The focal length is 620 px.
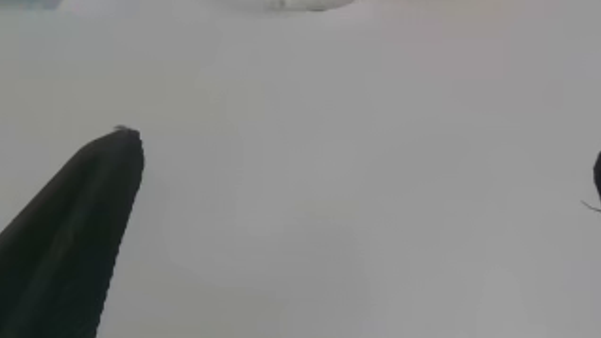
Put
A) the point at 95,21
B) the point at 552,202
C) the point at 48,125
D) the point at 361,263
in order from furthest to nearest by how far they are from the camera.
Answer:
the point at 95,21 > the point at 48,125 > the point at 552,202 > the point at 361,263

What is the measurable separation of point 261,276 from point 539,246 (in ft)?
0.436

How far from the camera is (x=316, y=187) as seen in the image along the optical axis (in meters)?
0.321

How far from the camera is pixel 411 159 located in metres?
0.339

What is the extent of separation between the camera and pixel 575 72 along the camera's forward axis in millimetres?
407

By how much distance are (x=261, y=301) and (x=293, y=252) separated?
1.25 inches

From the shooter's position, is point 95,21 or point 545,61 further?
point 95,21

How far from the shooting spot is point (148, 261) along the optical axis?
11.16 inches

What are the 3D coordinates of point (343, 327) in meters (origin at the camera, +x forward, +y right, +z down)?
(0.255, 0.018, 0.067)

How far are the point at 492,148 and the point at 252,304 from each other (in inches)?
6.63

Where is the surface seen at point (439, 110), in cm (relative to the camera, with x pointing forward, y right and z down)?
(37.3, 8.5, -3.5)

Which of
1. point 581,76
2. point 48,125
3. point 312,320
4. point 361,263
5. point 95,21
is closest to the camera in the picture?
point 312,320

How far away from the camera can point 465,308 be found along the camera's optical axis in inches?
10.33

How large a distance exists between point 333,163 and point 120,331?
0.467 feet

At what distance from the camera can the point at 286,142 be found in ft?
1.146

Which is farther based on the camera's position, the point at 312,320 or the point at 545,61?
the point at 545,61

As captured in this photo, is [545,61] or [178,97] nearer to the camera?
[178,97]

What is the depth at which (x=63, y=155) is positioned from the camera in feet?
1.121

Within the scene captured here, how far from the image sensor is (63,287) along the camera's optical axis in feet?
0.285

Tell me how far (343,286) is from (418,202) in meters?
0.067

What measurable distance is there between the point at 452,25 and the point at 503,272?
0.236 meters

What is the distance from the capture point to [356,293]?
0.882ft

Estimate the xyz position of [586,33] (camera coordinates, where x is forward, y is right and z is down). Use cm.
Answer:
(44.7, 21.1, -10.0)
